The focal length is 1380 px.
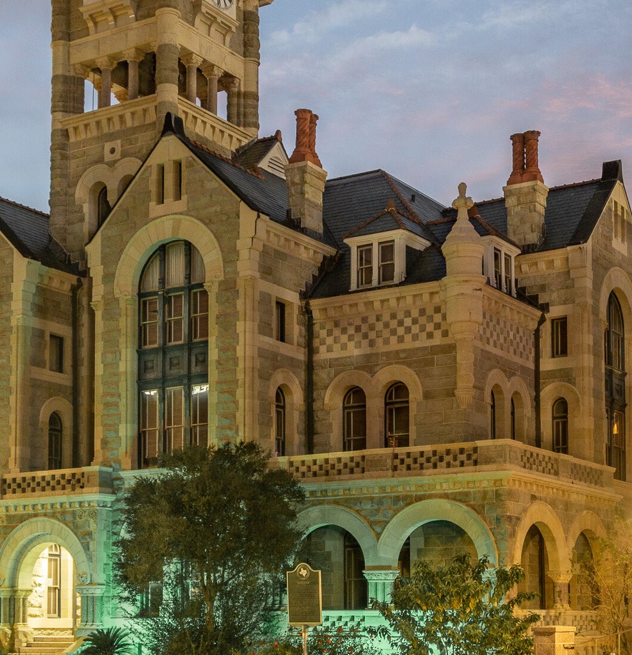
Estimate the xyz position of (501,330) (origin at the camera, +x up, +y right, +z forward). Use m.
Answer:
(-0.09, 5.96, 44.34)

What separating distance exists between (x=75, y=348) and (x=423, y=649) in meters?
22.7

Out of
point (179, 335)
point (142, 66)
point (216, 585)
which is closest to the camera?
point (216, 585)

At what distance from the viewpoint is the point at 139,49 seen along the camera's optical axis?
173ft

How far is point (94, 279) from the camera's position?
47.3 meters

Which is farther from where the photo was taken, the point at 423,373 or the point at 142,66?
the point at 142,66

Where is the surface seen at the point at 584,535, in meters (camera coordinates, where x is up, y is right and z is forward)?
(-6.50, 8.41, 43.74)

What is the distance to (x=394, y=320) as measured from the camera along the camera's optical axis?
43.8m

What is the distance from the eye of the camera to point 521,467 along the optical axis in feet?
126

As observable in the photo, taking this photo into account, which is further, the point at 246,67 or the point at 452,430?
the point at 246,67

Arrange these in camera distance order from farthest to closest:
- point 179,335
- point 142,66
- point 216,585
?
point 142,66
point 179,335
point 216,585

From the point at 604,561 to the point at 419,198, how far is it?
54.4 feet

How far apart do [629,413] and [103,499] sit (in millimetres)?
18814

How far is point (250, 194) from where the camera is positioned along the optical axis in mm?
45608

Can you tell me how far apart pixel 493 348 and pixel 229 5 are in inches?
804

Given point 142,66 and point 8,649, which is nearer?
point 8,649

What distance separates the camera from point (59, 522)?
44.5 metres

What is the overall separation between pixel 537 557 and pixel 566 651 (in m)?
14.4

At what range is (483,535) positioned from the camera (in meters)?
37.6

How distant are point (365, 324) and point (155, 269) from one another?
7465mm

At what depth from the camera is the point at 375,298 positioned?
4399 cm

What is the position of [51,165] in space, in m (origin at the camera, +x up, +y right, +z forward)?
(6.32, -10.30, 53.62)

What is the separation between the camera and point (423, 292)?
43.1 m
